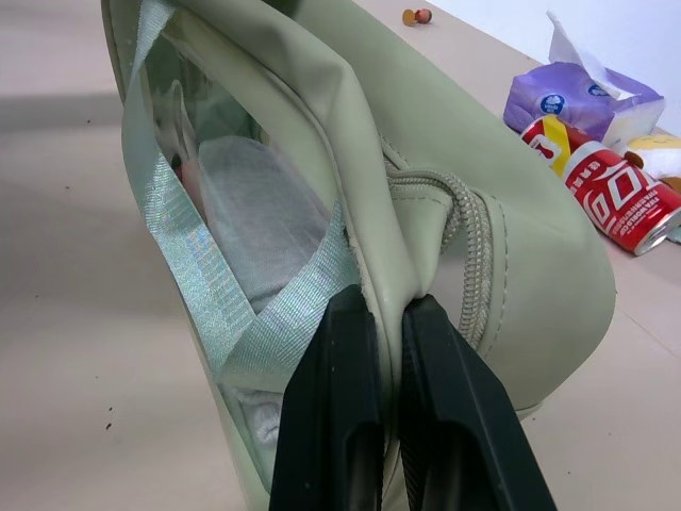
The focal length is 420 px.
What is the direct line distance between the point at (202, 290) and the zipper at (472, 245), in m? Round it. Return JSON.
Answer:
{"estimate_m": 0.12}
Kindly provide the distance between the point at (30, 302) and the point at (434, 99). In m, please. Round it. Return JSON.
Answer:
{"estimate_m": 0.23}
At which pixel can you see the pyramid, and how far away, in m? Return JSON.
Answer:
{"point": null, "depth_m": null}
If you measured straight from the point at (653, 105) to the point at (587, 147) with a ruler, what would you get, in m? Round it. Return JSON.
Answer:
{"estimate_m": 0.11}
